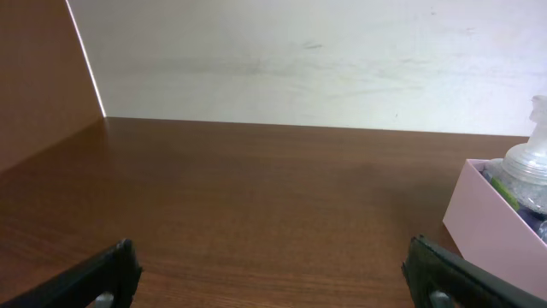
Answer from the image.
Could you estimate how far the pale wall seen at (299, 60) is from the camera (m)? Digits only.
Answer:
0.569
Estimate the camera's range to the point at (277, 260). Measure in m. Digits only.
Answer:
0.307
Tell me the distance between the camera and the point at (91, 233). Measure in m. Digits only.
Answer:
0.349
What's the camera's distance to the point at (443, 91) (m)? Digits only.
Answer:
0.548
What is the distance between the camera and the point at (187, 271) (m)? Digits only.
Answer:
0.296
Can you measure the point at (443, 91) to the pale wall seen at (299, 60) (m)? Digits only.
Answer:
0.293
